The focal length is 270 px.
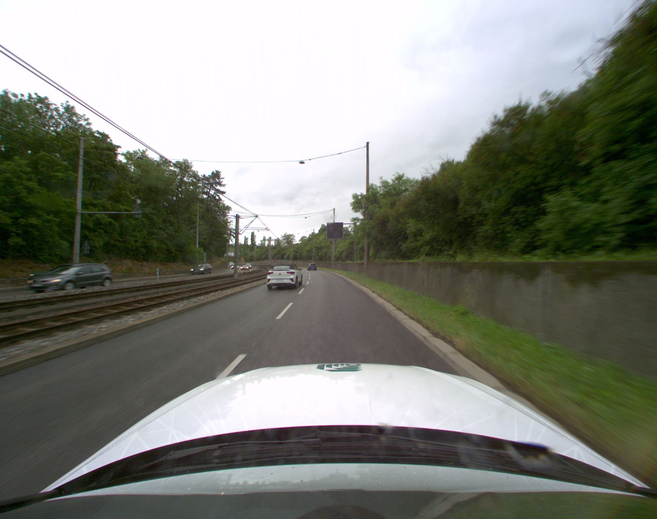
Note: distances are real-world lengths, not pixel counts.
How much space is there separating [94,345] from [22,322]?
3635mm

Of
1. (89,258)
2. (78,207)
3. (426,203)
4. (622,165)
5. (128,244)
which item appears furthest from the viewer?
(128,244)

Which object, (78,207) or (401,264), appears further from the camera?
(78,207)

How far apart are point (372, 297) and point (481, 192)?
5555 mm

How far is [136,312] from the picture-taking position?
902 centimetres

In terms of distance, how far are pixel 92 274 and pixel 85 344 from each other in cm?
1458

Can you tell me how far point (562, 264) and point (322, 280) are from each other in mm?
19744

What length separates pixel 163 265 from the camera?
37.1 metres

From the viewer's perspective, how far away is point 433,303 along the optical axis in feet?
24.6

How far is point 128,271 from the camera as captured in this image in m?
28.8

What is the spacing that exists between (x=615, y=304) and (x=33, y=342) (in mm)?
9862

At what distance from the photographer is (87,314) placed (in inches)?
354

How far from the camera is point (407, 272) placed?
456 inches

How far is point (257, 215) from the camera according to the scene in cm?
2781

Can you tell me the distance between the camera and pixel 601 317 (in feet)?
10.6

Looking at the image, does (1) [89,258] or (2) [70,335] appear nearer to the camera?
(2) [70,335]

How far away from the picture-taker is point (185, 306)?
30.6 ft

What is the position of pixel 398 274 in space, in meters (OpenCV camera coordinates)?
(3.44, 0.71, 13.08)

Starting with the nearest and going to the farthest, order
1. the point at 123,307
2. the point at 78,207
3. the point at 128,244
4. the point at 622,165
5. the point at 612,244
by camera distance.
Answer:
1. the point at 612,244
2. the point at 622,165
3. the point at 123,307
4. the point at 78,207
5. the point at 128,244

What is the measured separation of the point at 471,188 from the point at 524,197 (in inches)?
77.8

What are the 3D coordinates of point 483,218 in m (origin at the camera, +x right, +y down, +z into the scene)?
(4.67, -1.23, 8.01)

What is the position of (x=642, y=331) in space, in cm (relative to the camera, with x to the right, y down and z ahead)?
(334, 76, 277)

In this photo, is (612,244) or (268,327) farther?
(268,327)
